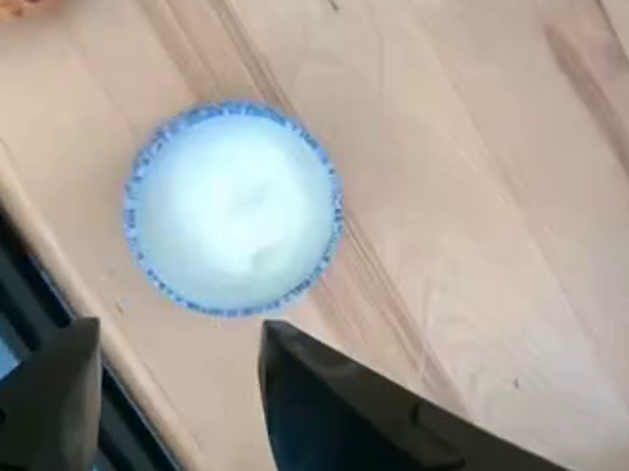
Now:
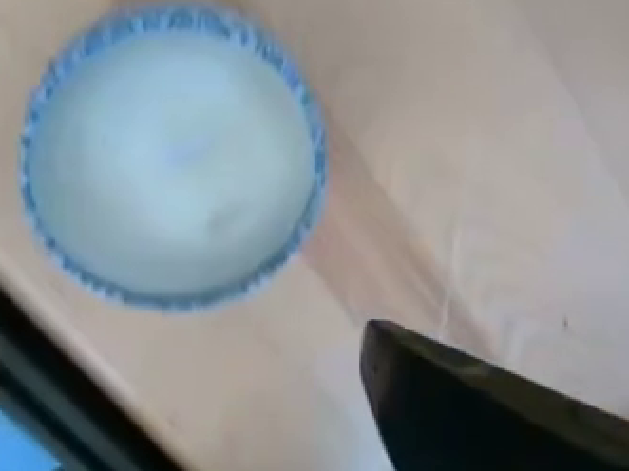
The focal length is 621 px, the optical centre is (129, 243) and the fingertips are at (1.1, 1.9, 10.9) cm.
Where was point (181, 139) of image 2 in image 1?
[241, 192]
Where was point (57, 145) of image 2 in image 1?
[157, 185]
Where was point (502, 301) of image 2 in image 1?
[468, 359]
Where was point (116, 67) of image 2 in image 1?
[206, 136]
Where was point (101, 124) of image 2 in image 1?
[187, 175]
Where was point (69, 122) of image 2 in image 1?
[166, 171]
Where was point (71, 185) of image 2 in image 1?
[162, 217]
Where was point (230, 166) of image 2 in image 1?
[273, 217]
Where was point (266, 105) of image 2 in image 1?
[303, 177]
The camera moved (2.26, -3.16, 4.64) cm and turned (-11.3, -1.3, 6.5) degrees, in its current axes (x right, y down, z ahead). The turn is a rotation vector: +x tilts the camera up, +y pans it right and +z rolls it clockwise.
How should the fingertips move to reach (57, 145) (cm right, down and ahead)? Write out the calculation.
Match in image 1: (157, 185)
Lens distortion: small
Corrected for the turn = (157, 185) rotated by (11.3, 1.3, -6.5) degrees = (158, 54)
Shift in x = 158 - 57 = 101 px
Pixels from centre = 158 - 129 = 29 px
Depth = (focal length * move right - pixels from centre * move ahead) / shift = (621 * 2.26 - 29 * 4.64) / 101 = (1403.46 - 134.56) / 101 = 1268.9 / 101 = 12.6 cm
Right of the camera = (x - centre x) * depth / focal length = (57 - 129) * 12.6 / 621 = -1.5 cm
Down from the camera = (y - centre y) * depth / focal length = (145 - 243) * 12.6 / 621 = -2.0 cm
From the fingertips = (right, down, depth) - fingertips = (-1.5, -2.0, 12.6) - (1.1, 1.9, 10.9) = (-2.6, -3.9, 1.7) cm
Would the fingertips close on that exact spot? no
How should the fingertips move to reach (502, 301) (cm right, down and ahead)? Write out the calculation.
Match in image 1: (468, 359)
Lens distortion: small
Corrected for the turn = (468, 359) rotated by (11.3, 1.3, -6.5) degrees = (487, 196)
Shift in y = 196 - 301 = -105 px
Pixels from centre = 196 - 243 = -47 px
Depth = (focal length * move down - pixels from centre * move ahead) / shift = (621 * (-3.16) - (-47) * 4.64) / (-105) = (-1962.36 - (-218.08)) / (-105) = -1744.28 / (-105) = 16.6 cm
Right of the camera = (x - centre x) * depth / focal length = (502 - 129) * 16.6 / 621 = 10.0 cm
Down from the camera = (y - centre y) * depth / focal length = (301 - 243) * 16.6 / 621 = 1.6 cm
From the fingertips = (right, down, depth) - fingertips = (10.0, 1.6, 16.6) - (1.1, 1.9, 10.9) = (8.9, -0.3, 5.7) cm
Would the fingertips close on that exact spot? no
